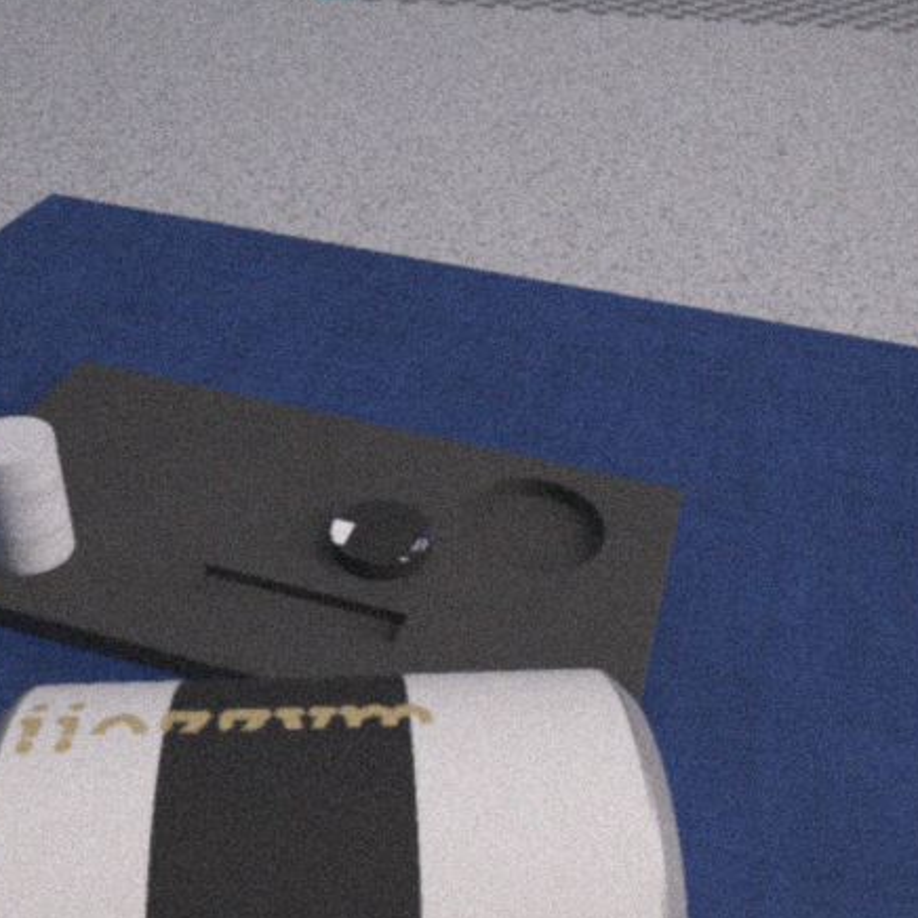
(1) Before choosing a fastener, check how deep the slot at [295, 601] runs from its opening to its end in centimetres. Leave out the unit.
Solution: 0.4
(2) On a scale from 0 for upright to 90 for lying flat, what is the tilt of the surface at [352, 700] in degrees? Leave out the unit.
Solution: 68
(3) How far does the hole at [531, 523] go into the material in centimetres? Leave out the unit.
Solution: 0.7
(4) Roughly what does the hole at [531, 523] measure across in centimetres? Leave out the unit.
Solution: 4.3
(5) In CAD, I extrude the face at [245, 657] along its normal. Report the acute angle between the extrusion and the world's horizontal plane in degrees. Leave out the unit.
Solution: 89
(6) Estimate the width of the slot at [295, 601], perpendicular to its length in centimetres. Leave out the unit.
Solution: 1.1
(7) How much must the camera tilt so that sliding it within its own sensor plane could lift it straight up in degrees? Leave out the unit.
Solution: 37
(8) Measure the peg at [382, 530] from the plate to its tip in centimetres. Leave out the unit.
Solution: 0.6
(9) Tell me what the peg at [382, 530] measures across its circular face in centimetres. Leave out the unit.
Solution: 2.8
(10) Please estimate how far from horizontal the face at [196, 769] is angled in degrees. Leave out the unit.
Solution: 4
